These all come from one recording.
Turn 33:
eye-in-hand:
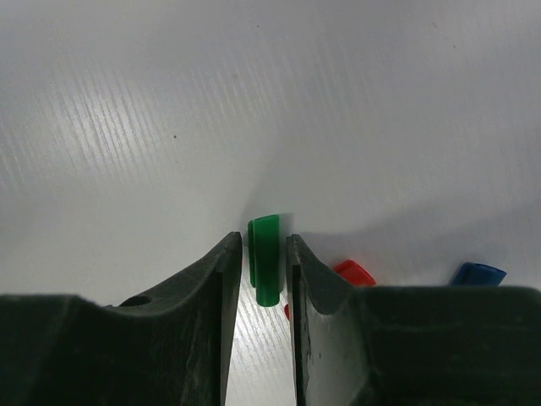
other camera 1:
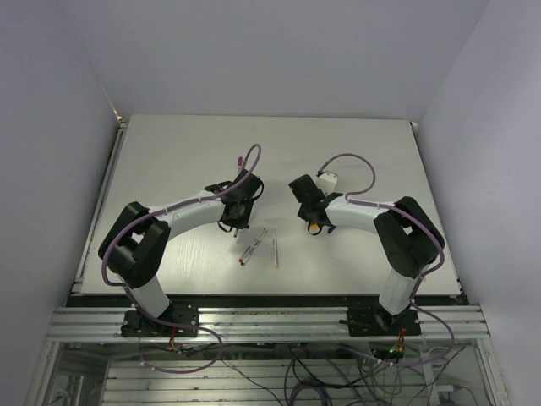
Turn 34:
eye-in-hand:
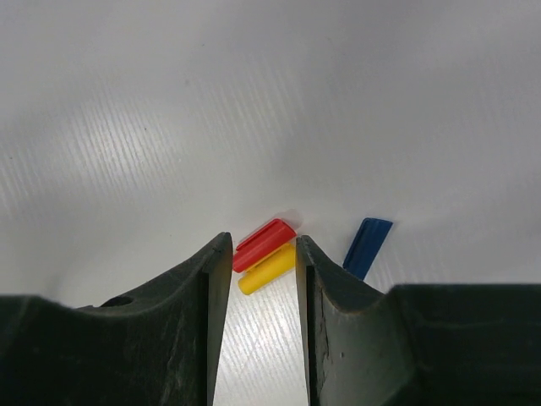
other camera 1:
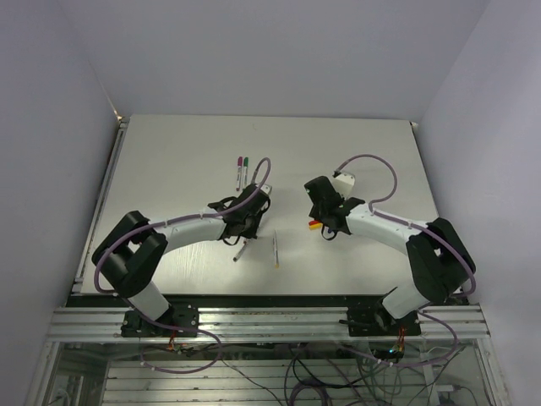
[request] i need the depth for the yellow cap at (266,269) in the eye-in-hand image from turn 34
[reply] Approximately 19.0 cm.
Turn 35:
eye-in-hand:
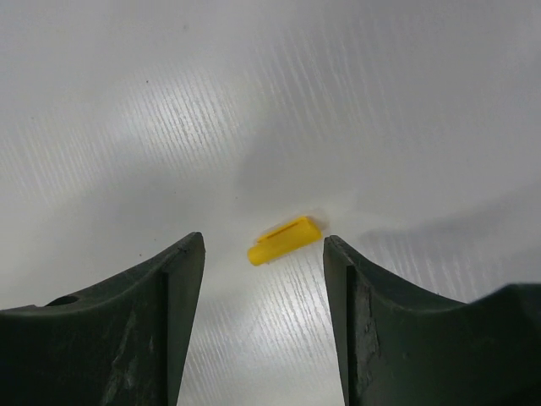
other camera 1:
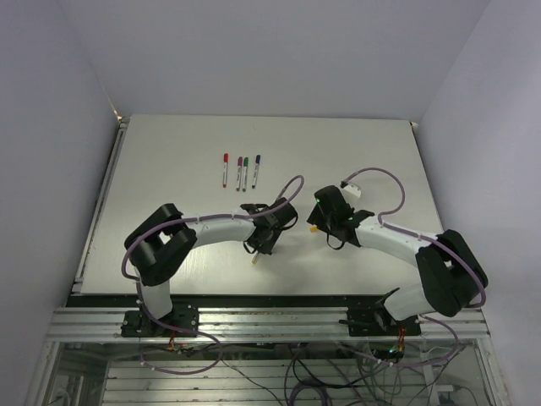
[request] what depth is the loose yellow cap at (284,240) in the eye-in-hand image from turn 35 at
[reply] Approximately 17.8 cm.
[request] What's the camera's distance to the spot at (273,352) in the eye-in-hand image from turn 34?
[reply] Approximately 20.4 cm.
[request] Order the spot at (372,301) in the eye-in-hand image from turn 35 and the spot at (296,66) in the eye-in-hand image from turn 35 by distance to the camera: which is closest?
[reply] The spot at (372,301) in the eye-in-hand image from turn 35.
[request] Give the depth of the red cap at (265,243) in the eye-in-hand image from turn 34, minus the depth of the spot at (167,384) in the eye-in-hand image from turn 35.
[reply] 9.0 cm.
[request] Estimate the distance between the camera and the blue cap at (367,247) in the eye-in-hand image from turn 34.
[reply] Approximately 18.1 cm.
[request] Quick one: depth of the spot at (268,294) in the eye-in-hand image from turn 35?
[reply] Approximately 19.3 cm.
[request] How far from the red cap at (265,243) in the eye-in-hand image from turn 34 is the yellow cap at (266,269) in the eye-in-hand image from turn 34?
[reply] Approximately 1.5 cm.
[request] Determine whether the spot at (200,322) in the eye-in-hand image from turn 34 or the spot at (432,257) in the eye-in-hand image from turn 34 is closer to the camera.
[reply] The spot at (200,322) in the eye-in-hand image from turn 34.
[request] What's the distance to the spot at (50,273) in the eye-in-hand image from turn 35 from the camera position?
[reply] Approximately 24.7 cm.
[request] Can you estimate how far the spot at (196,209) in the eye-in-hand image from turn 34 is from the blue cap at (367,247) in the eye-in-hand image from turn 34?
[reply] Approximately 10.2 cm.
